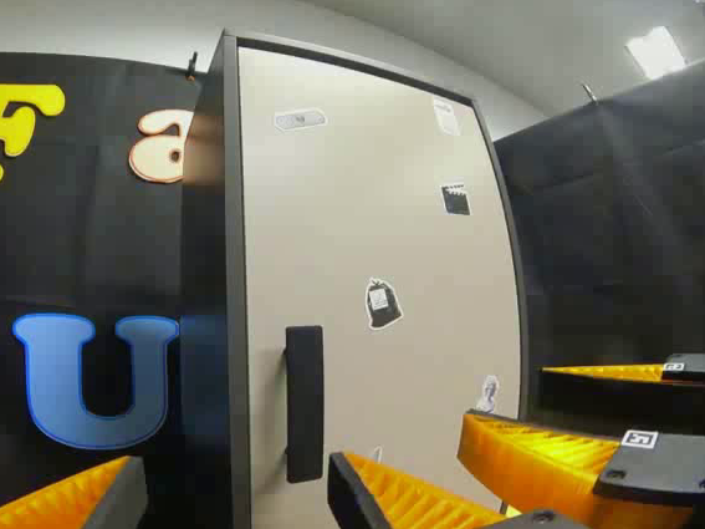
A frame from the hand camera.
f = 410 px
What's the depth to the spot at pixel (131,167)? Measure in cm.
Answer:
It's roughly 71.7 centimeters from the lens.
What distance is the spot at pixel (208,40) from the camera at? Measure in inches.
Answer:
Around 43.1 inches.
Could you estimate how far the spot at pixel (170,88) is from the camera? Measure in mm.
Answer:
It's about 840 millimeters away.
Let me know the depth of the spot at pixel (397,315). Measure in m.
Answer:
About 0.396 meters.
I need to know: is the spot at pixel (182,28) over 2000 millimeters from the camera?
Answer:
No.
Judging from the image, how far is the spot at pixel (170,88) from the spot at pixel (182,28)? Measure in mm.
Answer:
It's about 482 millimeters.
